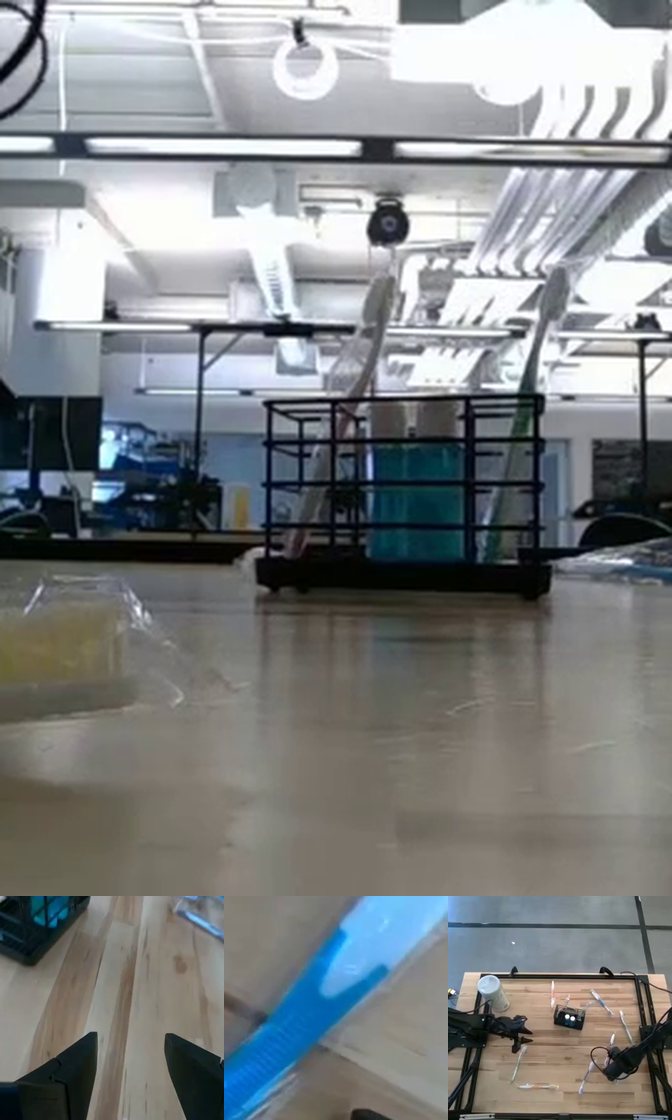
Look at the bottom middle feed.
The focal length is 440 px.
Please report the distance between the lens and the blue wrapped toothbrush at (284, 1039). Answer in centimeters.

9.3

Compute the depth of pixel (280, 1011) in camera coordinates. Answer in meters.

0.091

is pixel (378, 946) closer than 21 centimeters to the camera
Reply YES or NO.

YES

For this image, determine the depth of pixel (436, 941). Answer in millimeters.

95

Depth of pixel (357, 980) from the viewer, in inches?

3.7

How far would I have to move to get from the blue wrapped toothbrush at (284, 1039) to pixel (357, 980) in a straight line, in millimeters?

19

